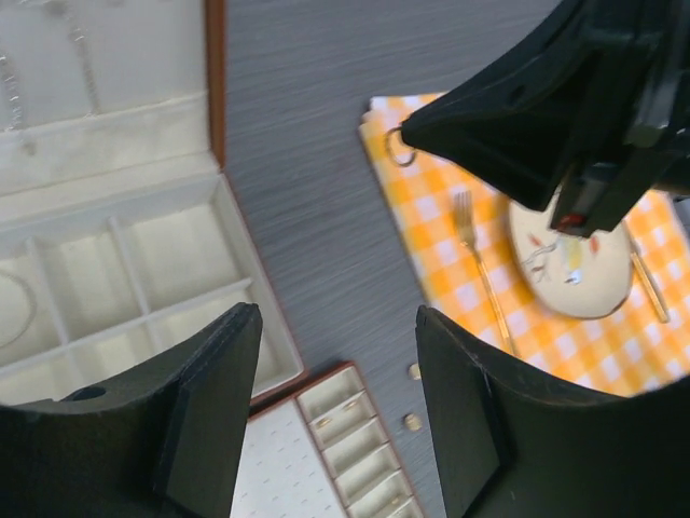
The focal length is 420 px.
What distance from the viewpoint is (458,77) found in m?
0.530

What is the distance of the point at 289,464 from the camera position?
1.082ft

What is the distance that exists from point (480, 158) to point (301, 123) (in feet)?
0.894

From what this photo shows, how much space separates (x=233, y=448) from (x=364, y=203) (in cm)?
34.4

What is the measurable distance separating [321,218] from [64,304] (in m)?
0.225

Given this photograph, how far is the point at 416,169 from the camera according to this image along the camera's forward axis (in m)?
0.464

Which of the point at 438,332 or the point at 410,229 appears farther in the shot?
the point at 410,229

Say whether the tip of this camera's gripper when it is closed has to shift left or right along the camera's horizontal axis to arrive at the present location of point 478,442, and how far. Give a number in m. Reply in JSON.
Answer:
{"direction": "right", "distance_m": 0.029}

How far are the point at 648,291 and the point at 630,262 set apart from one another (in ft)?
0.199

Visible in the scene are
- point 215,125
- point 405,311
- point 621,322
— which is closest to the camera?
point 215,125

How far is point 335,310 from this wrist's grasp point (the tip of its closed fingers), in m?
0.250

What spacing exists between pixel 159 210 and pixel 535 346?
1.338ft

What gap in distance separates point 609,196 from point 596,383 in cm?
42.8

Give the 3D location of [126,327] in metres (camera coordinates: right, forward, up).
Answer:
(-0.156, 0.299, -0.047)

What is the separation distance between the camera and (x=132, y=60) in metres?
0.236

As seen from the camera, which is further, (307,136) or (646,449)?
(307,136)

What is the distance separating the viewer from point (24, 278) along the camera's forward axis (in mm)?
308

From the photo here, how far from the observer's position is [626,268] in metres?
0.534

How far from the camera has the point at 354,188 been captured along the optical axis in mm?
436

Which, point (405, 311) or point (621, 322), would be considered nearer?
point (405, 311)

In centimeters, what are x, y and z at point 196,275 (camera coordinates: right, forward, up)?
(-12.5, 35.4, -1.2)

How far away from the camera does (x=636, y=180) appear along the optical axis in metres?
0.137

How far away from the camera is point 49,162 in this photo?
26.3 cm

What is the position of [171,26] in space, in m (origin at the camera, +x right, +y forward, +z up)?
(-0.096, 0.230, 0.129)

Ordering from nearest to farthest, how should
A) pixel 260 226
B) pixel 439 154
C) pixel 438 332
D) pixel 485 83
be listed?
pixel 438 332, pixel 485 83, pixel 439 154, pixel 260 226

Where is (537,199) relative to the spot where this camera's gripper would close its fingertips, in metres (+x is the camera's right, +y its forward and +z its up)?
(0.089, 0.040, 0.046)

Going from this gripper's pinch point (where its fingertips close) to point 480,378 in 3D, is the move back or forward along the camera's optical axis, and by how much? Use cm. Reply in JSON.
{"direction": "back", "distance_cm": 6.6}
